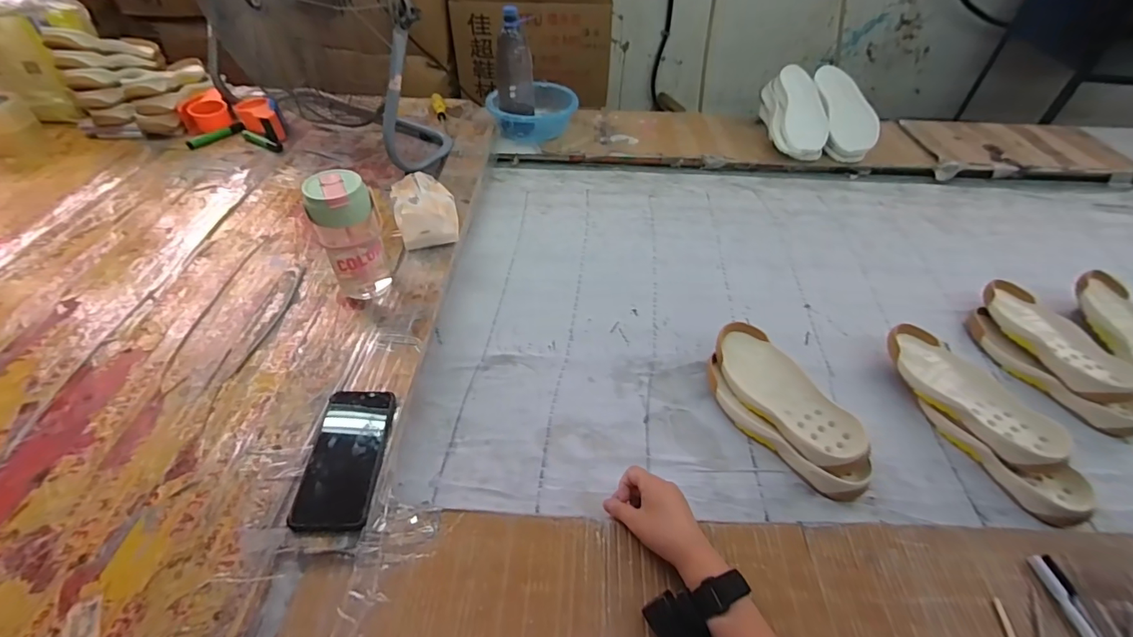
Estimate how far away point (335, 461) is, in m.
0.542
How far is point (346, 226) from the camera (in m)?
0.667
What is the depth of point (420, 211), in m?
0.796
